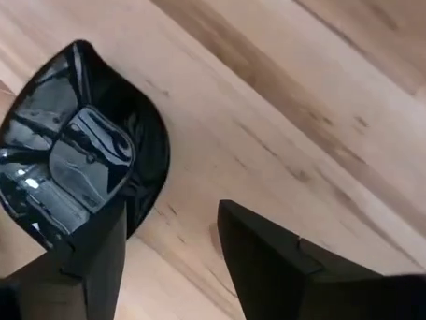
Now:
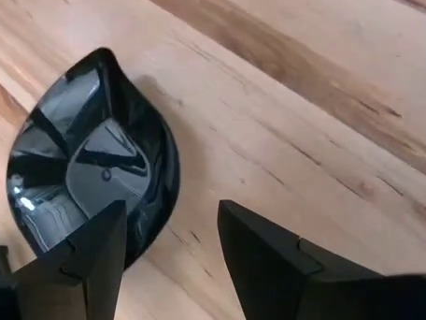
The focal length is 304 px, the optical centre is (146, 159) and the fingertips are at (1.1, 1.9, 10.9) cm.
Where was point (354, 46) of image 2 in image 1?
[307, 66]
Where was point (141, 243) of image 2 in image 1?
[134, 224]
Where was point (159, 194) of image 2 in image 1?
[147, 178]
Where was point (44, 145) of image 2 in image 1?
[29, 130]
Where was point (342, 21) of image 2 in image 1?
[300, 43]
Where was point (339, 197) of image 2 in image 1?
[286, 181]
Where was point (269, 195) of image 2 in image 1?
[235, 177]
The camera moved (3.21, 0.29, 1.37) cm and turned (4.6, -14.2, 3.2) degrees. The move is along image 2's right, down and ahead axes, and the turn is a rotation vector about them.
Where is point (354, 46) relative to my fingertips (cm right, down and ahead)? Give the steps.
In image 1: (307, 66)
Lens distortion: small
With the camera's turn undone = (307, 66) rotated by (-4.6, 14.2, -3.2) degrees = (408, 65)
Disparity in x = 408 - 354 = 54 px
Pixels from centre = 408 - 146 = 262 px
Depth = (focal length × move right - pixels from centre × move ahead) / disparity = (304 × 3.21 - 262 × 1.37) / 54 = (975.84 - 358.94) / 54 = 616.9 / 54 = 11.4 cm
Right of the camera = (x - centre x) × depth / focal length = (354 - 146) × 11.4 / 304 = 7.8 cm
Down from the camera = (y - centre y) × depth / focal length = (46 - 159) × 11.4 / 304 = -4.2 cm
Offset = (right, down, depth) - fingertips = (7.8, -4.2, 11.4) - (1.1, 1.9, 10.9) = (6.7, -6.1, 0.5) cm
Between the fingers? no
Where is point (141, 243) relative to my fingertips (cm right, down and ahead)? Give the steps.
In image 1: (134, 224)
Lens distortion: small
With the camera's turn undone = (134, 224) rotated by (-4.6, 14.2, -3.2) degrees = (215, 250)
Disparity in x = 215 - 141 = 74 px
Pixels from centre = 215 - 146 = 69 px
Depth = (focal length × move right - pixels from centre × move ahead) / disparity = (304 × 3.21 - 69 × 1.37) / 74 = (975.84 - 94.53) / 74 = 881.31 / 74 = 11.9 cm
Right of the camera = (x - centre x) × depth / focal length = (141 - 146) × 11.9 / 304 = -0.2 cm
Down from the camera = (y - centre y) × depth / focal length = (243 - 159) × 11.9 / 304 = 3.3 cm
Offset = (right, down, depth) - fingertips = (-0.2, 3.3, 11.9) - (1.1, 1.9, 10.9) = (-1.3, 1.4, 1.0) cm
Between the fingers? maybe
